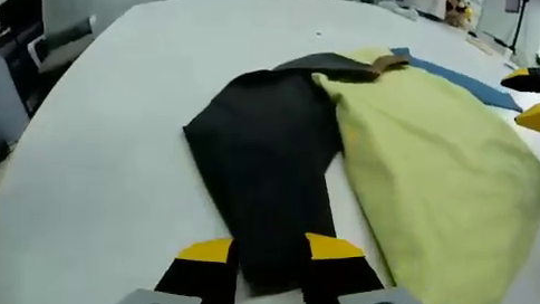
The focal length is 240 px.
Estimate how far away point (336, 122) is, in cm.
20.7
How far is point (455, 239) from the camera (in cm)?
12.0
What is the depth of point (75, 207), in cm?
12.4
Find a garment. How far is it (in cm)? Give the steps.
Position in the image: (266, 140)
Opposite edges: (188, 142), (323, 178)
Size in pixels = √((323 - 188)² + (178 - 142)²) = 140 px
Real size ≈ 10.6 cm
Distance from the camera = focal length × real size / size in pixels = 240 × 10.6 / 140 = 18.2 cm
